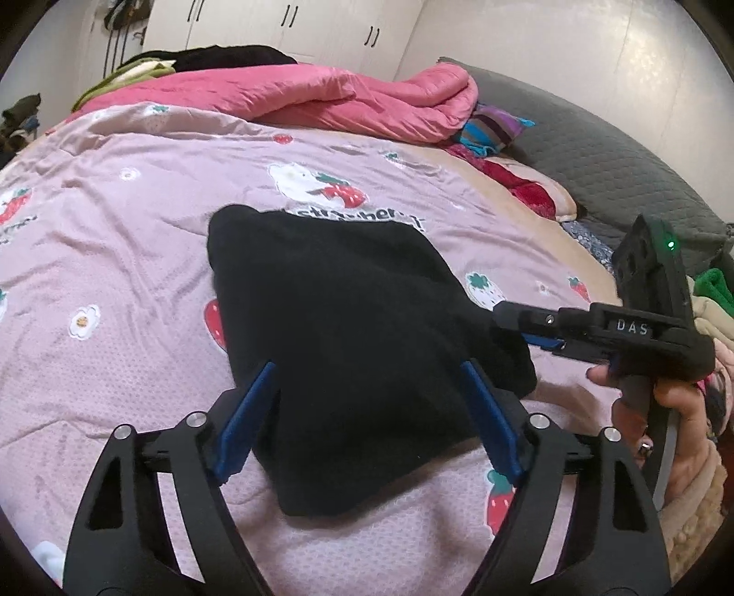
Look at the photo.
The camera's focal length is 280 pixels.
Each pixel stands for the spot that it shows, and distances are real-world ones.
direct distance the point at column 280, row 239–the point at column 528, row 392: 0.224 metres
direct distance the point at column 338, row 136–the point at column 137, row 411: 0.814 metres
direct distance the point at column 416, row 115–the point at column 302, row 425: 1.205 metres
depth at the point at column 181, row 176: 0.313 metres
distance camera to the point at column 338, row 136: 0.736 metres
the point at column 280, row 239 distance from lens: 0.205 metres
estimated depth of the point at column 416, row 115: 0.994 metres
